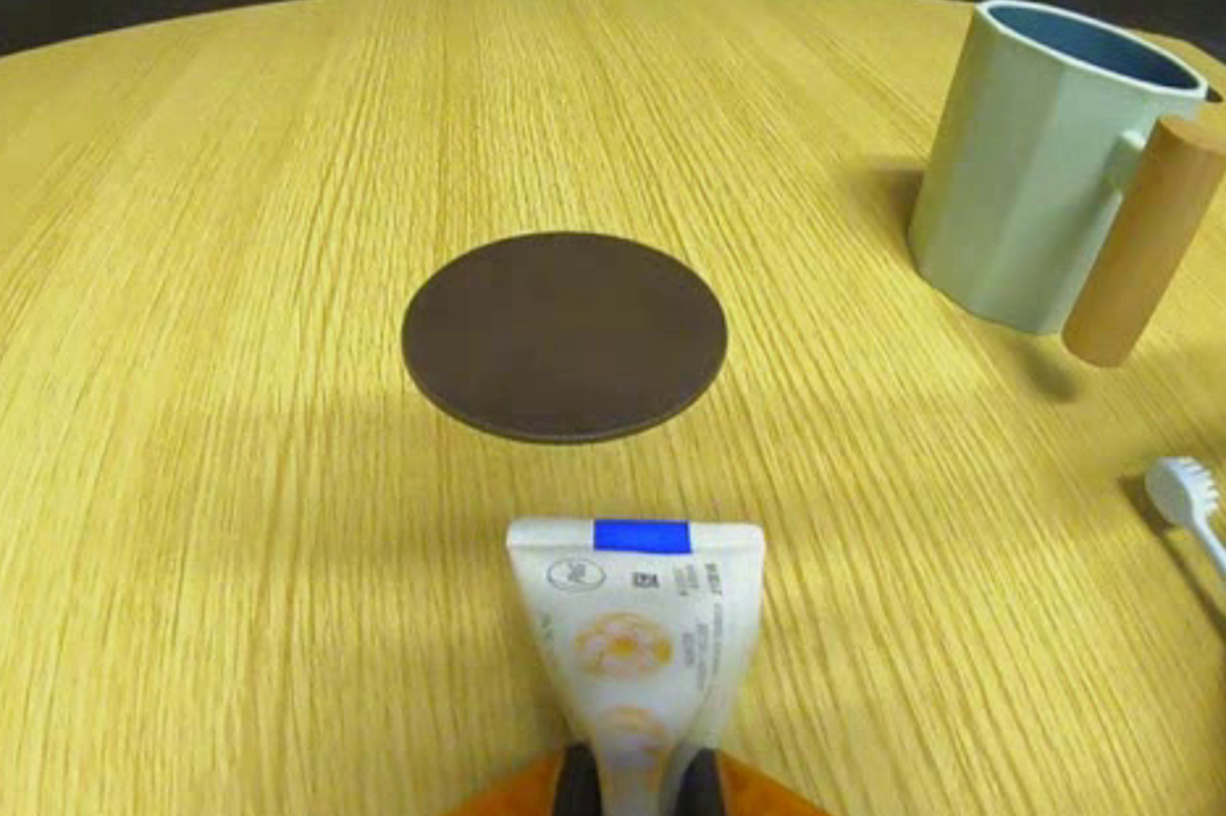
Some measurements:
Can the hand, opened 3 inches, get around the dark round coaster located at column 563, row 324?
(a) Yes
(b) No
(b)

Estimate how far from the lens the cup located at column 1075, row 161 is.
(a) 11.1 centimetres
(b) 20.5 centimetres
(b)

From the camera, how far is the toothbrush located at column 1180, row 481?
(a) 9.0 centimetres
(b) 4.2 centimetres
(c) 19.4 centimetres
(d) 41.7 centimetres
(c)

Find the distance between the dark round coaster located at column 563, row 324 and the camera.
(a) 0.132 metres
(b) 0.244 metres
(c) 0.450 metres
(b)

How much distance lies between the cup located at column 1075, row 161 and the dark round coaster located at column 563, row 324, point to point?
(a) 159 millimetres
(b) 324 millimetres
(a)

